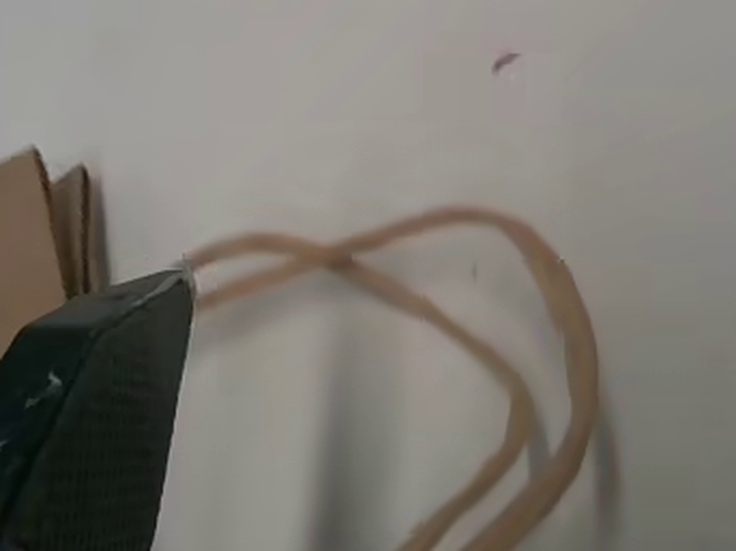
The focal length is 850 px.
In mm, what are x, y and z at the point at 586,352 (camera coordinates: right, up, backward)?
(37, -13, -140)

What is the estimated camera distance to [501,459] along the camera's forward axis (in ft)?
0.463

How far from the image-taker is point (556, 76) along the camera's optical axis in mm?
168

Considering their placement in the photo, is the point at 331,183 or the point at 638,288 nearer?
the point at 638,288

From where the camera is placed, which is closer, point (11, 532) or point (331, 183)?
point (11, 532)

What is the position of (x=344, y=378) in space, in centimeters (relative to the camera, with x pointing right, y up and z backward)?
(-0.4, -2.0, -16.6)

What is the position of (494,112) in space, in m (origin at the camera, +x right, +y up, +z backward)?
(0.026, 0.034, -0.172)

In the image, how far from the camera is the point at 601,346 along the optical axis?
14.1 centimetres

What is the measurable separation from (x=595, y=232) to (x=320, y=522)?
0.072 m

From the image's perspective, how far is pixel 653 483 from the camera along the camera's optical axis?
12.7cm

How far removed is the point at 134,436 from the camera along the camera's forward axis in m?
0.083

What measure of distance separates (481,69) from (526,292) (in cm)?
5.5

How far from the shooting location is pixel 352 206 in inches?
7.14

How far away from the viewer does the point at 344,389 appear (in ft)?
0.540

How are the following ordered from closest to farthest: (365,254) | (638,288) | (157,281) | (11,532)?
(11,532) < (157,281) < (638,288) < (365,254)

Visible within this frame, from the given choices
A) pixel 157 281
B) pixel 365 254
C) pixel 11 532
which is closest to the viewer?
pixel 11 532

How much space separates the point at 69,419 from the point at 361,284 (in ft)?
0.349

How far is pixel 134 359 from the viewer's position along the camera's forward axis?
0.083 m

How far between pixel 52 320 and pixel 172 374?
0.058ft

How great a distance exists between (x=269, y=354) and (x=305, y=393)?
0.013 meters

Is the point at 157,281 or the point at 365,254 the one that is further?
the point at 365,254

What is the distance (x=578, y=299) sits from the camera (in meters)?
0.146

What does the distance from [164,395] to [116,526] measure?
0.017m
